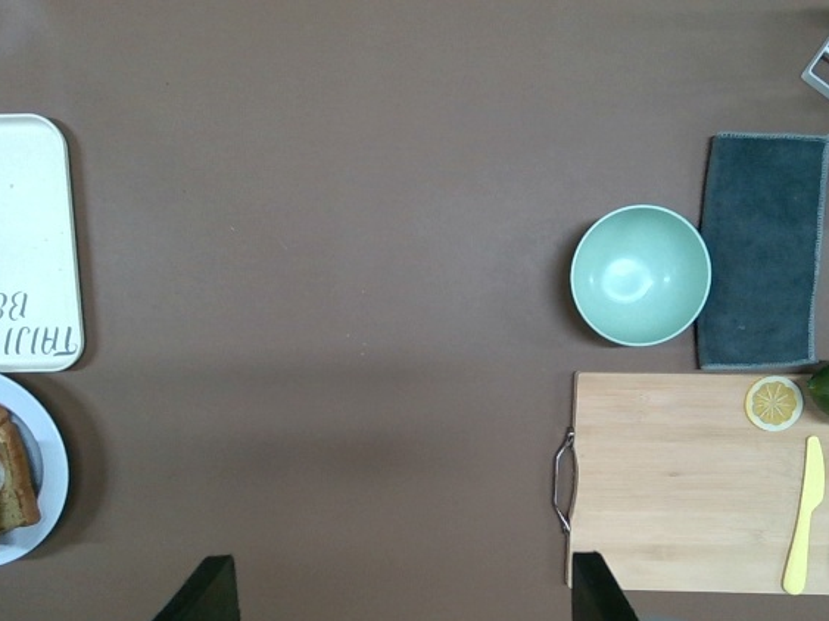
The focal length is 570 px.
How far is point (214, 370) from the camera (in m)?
0.61
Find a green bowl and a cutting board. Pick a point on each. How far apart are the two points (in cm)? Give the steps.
Green bowl: at (641, 265), depth ~ 57.8 cm
Cutting board: at (686, 492), depth ~ 60.1 cm
Offset across the image ~ 24.3 cm
Depth offset = 60.1 - 57.8 = 2.3 cm
Straight-line distance = sqrt(offset across the image**2 + depth offset**2) = sqrt(24.3**2 + 2.3**2) = 24.4 cm
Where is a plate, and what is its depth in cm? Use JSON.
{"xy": [43, 440], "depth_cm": 59.1}
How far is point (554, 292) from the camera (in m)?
0.59
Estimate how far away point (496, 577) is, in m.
0.62
